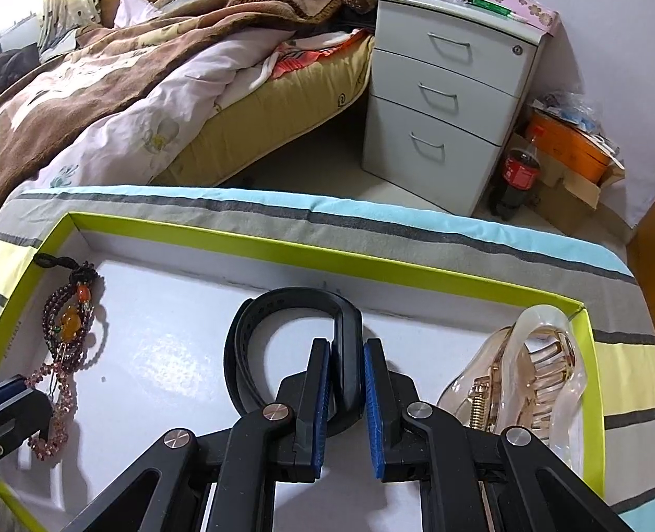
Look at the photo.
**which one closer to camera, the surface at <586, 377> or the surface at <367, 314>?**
surface at <586, 377>

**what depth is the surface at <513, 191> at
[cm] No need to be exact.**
78

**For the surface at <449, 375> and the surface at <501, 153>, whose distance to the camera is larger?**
surface at <501, 153>

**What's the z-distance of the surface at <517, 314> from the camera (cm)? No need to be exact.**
12

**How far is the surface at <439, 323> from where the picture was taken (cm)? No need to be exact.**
14

